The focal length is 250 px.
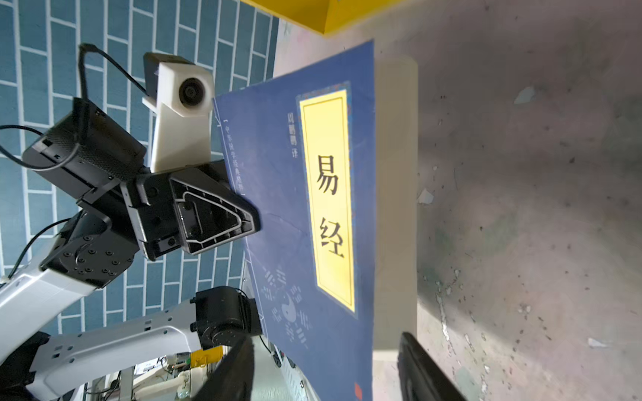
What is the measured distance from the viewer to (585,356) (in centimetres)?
13.4

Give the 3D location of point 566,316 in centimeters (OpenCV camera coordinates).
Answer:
(13.8, 6.1, 14.1)

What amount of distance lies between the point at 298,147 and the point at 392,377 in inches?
9.29

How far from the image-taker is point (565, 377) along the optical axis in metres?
0.140

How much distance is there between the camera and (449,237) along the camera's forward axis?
0.205 meters

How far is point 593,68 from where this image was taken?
0.139 meters

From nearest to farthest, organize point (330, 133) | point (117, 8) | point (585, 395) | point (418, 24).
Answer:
point (330, 133)
point (585, 395)
point (418, 24)
point (117, 8)

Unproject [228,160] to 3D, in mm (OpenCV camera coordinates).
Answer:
(-64, -25, 173)

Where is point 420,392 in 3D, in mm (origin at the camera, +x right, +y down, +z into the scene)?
(28, 51, 71)

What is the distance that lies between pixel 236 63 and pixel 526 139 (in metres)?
0.654

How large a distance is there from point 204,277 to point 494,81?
0.758 m

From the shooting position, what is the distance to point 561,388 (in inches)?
5.55

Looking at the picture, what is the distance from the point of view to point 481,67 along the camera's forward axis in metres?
0.191

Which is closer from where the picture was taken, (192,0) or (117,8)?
(117,8)

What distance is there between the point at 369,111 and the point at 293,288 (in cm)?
11.4

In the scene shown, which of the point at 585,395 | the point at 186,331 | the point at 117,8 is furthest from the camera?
the point at 117,8

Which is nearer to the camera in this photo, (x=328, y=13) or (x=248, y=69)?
(x=328, y=13)

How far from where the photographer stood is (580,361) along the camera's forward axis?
13.5 centimetres

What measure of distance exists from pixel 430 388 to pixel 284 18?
0.416m

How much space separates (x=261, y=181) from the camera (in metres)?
0.155

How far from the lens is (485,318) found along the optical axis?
0.582ft

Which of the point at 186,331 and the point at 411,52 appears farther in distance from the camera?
the point at 186,331

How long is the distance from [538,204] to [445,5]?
17.4 cm
